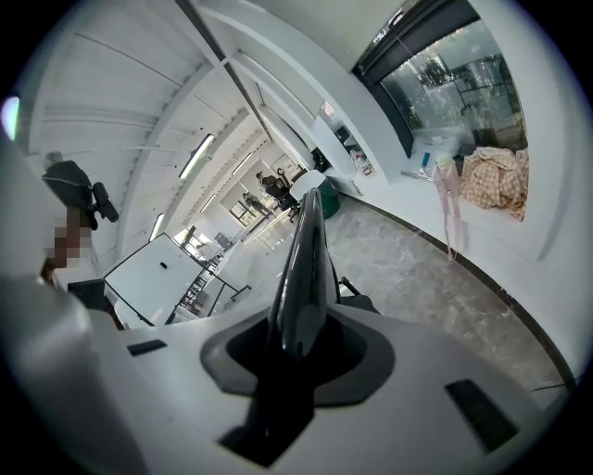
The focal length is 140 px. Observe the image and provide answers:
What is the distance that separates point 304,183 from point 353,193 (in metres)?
1.057

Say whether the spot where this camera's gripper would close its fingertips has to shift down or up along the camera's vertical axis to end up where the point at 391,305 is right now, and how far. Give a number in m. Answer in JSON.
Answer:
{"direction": "down", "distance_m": 0.380}

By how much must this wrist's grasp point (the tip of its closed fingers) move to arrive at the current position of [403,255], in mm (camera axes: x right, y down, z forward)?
(770, 104, 759)

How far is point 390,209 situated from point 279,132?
3161 millimetres

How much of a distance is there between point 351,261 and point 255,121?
15.636ft

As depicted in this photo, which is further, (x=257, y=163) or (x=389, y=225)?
(x=257, y=163)

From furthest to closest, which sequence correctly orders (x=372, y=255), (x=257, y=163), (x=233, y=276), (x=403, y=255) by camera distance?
(x=257, y=163) > (x=233, y=276) > (x=372, y=255) > (x=403, y=255)

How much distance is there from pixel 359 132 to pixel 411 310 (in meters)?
1.064

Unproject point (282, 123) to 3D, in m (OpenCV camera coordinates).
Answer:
(-0.360, -2.559, 2.769)

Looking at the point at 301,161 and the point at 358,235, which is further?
the point at 301,161

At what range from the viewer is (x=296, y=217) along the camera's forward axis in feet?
11.510

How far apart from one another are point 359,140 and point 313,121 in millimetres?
975

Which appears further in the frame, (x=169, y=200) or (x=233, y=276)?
(x=169, y=200)

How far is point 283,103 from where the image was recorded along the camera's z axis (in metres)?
1.311

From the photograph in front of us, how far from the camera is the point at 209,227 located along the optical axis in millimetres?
4493

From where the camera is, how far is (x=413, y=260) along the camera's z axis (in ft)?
2.568

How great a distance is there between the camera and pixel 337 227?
180.0 centimetres

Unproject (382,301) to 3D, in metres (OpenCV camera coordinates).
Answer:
(0.537, 0.428, 0.763)

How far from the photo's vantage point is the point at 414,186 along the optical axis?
25.52 inches

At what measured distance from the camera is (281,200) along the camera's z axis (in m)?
3.406

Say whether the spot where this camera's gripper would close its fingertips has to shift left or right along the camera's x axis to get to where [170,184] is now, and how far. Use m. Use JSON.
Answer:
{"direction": "left", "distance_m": 3.256}

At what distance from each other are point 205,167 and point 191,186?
27.73 inches

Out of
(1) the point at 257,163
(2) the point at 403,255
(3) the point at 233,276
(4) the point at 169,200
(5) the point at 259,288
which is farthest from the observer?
(1) the point at 257,163

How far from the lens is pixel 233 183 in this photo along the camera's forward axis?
174.18 inches

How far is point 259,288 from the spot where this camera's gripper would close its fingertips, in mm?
2233

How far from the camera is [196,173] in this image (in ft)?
10.485

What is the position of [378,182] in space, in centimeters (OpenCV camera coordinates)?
(63.2, -40.2, 97.3)
